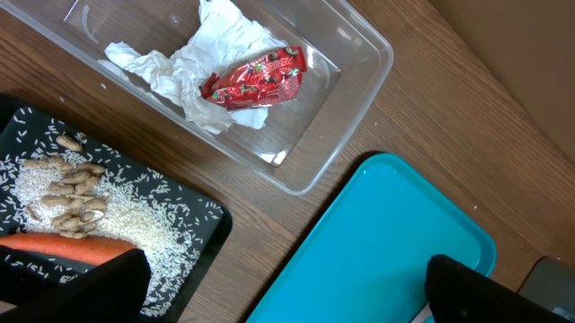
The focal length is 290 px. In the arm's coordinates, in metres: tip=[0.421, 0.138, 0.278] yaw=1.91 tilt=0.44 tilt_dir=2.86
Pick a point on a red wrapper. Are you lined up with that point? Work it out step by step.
Red wrapper: at (262, 84)
Spot straight below the gripper: (228, 166)
Offset right in the image ≈ 0.032 m
Offset up in the image ≈ 0.094 m
Image right, in the arm's axes = (cos(yaw), sin(yaw)) = (cos(1.91), sin(1.91)) = (-0.333, 0.943)
Image up, in the arm's axes = (-sin(yaw), cos(yaw)) = (-0.943, -0.333)
Move = offset right × image right + offset up × image up = 0.032 × (-0.333, 0.943) + 0.094 × (-0.943, -0.333) = (-0.099, -0.001) m
Target = tip + move = (0.421, 0.138) + (-0.099, -0.001) = (0.322, 0.137) m
Distance to move = √((-0.099)² + (-0.001)²) = 0.099 m
Lined up (within 0.02 m)? 0.099 ≥ 0.02, so no
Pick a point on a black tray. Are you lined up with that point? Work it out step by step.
Black tray: at (22, 117)
Spot straight below the gripper: (228, 166)
Offset right in the image ≈ -0.213 m
Offset up in the image ≈ 0.057 m
Image right, in the arm's axes = (cos(yaw), sin(yaw)) = (cos(1.91), sin(1.91)) = (-0.333, 0.943)
Image up, in the arm's axes = (-sin(yaw), cos(yaw)) = (-0.943, -0.333)
Move = offset right × image right + offset up × image up = -0.213 × (-0.333, 0.943) + 0.057 × (-0.943, -0.333) = (0.017, -0.220) m
Target = tip + move = (0.421, 0.138) + (0.017, -0.220) = (0.438, -0.082) m
Distance to move = √(0.017² + (-0.220)²) = 0.221 m
Lined up (within 0.02 m)? 0.221 ≥ 0.02, so no
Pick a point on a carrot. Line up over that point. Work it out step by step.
Carrot: at (92, 250)
Spot straight below the gripper: (228, 166)
Offset right in the image ≈ -0.151 m
Offset up in the image ≈ -0.089 m
Image right, in the arm's axes = (cos(yaw), sin(yaw)) = (cos(1.91), sin(1.91)) = (-0.333, 0.943)
Image up, in the arm's axes = (-sin(yaw), cos(yaw)) = (-0.943, -0.333)
Move = offset right × image right + offset up × image up = -0.151 × (-0.333, 0.943) + (-0.089) × (-0.943, -0.333) = (0.134, -0.113) m
Target = tip + move = (0.421, 0.138) + (0.134, -0.113) = (0.555, 0.025) m
Distance to move = √(0.134² + (-0.113)²) = 0.175 m
Lined up before moving (within 0.02 m)? 0.175 ≥ 0.02, so no
